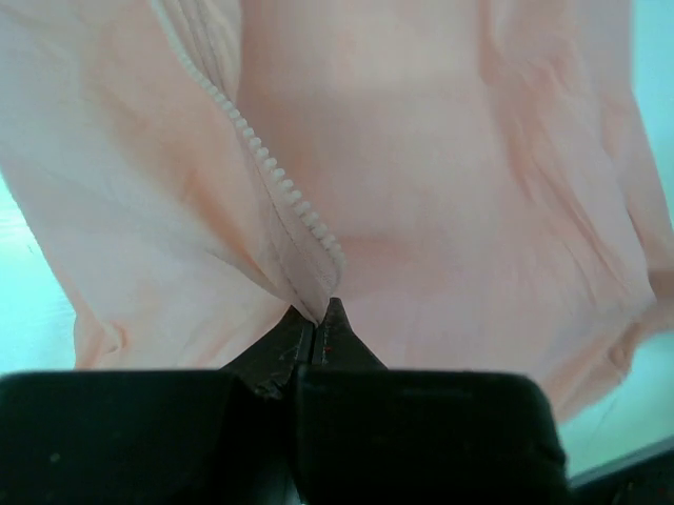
Question: I need to know which is nearer the camera, the spot at 304,188 or the spot at 86,164.
Answer: spot at 86,164

Question: I need to know which is nearer the camera, the spot at 135,124 or the spot at 329,19.
Answer: spot at 135,124

Question: Compute the depth of the spot at 147,304 in camera coordinates. [mm] Leave out the unit.
Answer: 295

Question: The spot at 30,361 — depth in mm? Leave out the unit.
Answer: 307

Question: please estimate depth for the spot at 277,154
[mm] Leave out the unit.
Answer: 325

